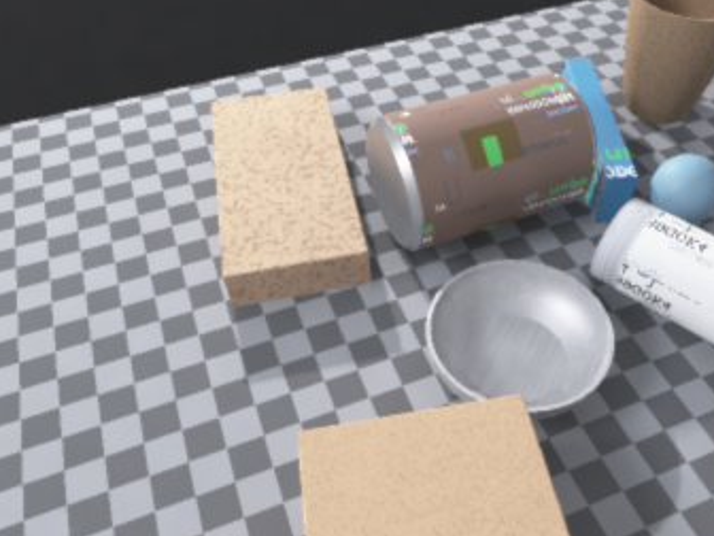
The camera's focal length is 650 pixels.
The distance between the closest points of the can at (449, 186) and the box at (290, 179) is 0.012 m.
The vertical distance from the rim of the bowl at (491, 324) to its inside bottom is 0.023 m.
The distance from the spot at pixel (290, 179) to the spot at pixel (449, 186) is 0.102 m.
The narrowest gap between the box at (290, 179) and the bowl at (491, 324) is 0.044 m.
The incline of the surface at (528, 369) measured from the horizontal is 0°.
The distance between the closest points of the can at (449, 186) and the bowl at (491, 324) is 0.024 m.
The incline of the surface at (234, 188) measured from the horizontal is 0°.
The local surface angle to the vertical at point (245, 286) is 0°.
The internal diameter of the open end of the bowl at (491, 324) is 0.084 m.
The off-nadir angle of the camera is 42°.
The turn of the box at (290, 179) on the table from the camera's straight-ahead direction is 6°.
